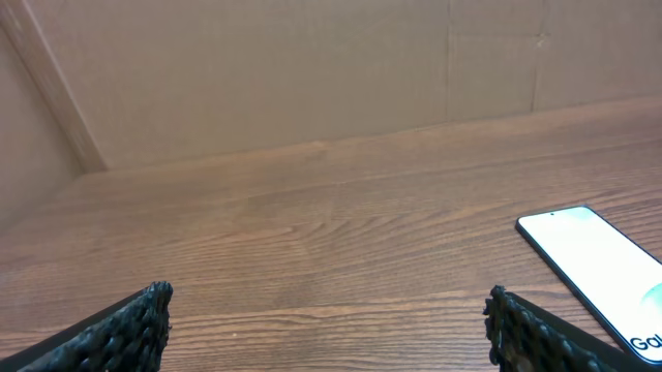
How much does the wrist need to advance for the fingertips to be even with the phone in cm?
14.6 cm
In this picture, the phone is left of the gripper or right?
right
